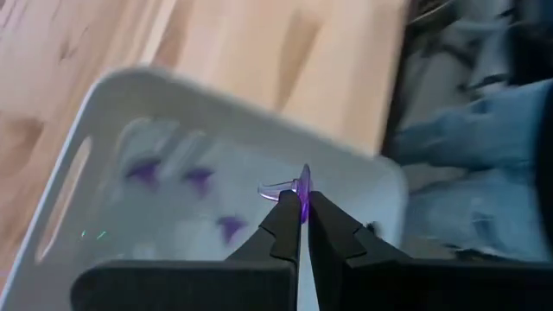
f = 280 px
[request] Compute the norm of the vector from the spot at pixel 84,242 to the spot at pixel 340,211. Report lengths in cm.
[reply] Looks like 17.9 centimetres.
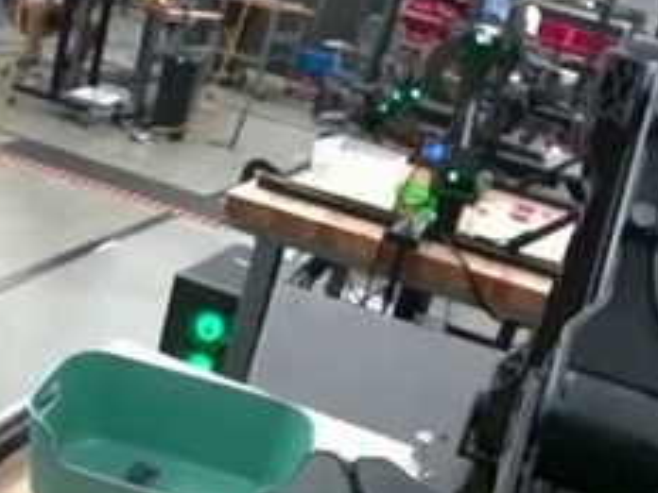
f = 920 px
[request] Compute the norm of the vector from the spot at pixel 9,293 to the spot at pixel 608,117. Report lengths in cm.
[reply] Looks like 304.8 centimetres.
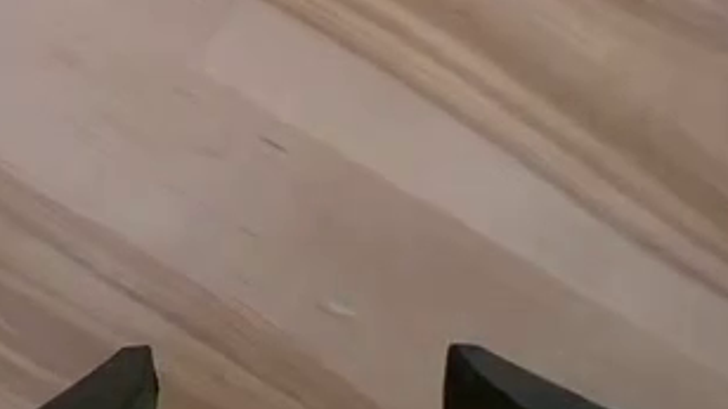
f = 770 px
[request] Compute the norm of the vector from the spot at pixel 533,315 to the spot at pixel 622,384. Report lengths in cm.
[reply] Looks like 1.9 centimetres.
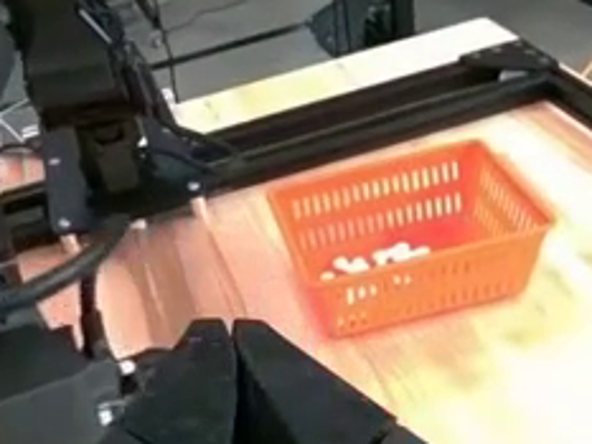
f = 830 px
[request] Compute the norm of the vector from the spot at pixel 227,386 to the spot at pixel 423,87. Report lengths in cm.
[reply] Looks like 69.5 centimetres.
